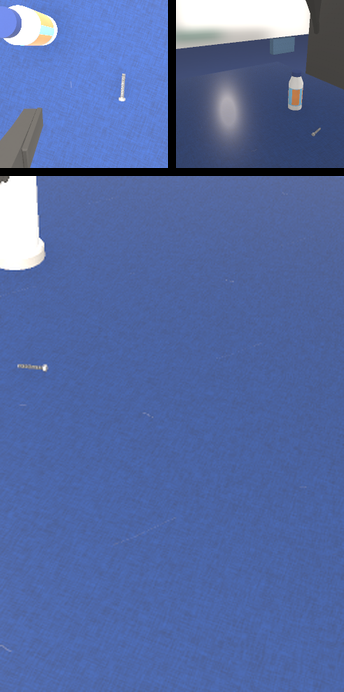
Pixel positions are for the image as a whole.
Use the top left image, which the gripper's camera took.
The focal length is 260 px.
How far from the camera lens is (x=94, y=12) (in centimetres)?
34.8

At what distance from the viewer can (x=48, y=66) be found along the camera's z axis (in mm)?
370

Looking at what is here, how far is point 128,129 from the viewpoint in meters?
0.365

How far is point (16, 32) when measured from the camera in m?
0.252

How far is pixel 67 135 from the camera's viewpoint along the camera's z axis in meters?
0.380

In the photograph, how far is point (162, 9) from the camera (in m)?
0.333

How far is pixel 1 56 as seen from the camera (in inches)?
14.92

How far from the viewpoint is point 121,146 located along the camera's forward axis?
0.369 metres
